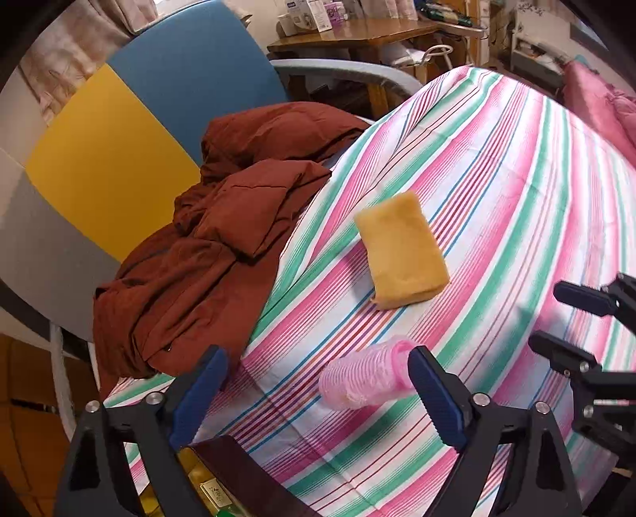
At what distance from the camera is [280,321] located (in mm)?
211

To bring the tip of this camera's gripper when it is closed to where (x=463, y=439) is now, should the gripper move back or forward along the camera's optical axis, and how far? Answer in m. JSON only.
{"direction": "back", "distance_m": 0.075}

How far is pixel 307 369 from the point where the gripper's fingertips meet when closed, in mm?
71

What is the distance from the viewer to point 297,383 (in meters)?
0.186

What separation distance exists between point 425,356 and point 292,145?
368mm

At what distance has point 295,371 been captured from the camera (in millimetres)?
191

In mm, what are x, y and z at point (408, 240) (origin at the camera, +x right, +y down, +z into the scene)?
(65, -27, 164)

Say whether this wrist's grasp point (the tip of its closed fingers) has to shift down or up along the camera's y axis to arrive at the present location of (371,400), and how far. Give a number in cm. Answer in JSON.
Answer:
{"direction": "down", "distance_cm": 3.6}

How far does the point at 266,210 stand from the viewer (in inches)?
8.41

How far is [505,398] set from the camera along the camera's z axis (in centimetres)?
13.5

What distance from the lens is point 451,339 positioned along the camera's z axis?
6.65 inches

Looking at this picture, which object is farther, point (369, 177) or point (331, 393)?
point (369, 177)

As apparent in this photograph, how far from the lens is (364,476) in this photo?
5.59 inches

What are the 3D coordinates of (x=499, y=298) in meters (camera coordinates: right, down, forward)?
(0.158, 0.017, 0.167)

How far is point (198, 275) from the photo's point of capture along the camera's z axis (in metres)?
0.213

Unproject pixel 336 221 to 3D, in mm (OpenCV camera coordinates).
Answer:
(18, -54, 228)

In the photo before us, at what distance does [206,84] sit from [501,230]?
2.399 ft

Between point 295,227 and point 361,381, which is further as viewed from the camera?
point 295,227

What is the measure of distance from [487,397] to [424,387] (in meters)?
0.029

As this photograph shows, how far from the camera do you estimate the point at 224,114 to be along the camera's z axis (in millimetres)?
540

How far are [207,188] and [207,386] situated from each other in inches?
16.29

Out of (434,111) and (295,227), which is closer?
(295,227)

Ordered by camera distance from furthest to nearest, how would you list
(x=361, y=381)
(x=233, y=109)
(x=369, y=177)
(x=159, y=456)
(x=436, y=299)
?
(x=233, y=109) > (x=369, y=177) > (x=436, y=299) > (x=361, y=381) > (x=159, y=456)

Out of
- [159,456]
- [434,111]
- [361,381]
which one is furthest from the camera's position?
[434,111]

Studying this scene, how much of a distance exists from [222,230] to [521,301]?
28.6cm

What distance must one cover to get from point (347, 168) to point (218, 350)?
22.2 centimetres

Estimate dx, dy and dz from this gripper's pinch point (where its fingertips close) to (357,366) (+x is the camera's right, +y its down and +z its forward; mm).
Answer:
(24, 16, 3)
